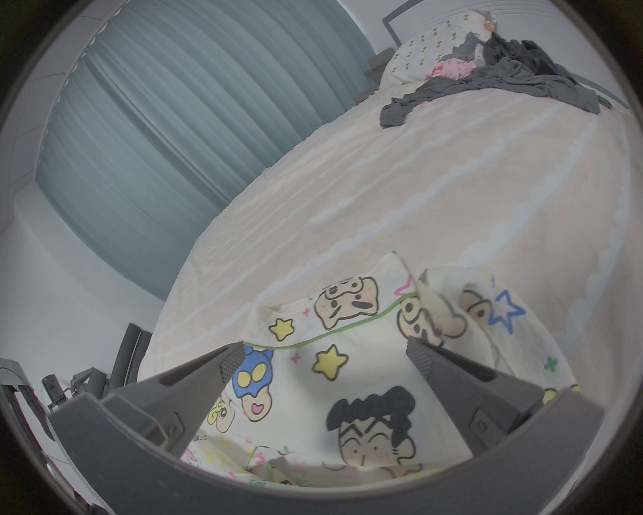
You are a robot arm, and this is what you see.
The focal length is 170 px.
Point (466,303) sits 8.0cm from the camera.
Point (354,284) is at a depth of 13.4cm.
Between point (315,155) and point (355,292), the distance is 46.5cm.
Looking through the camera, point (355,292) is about 12.9cm away.
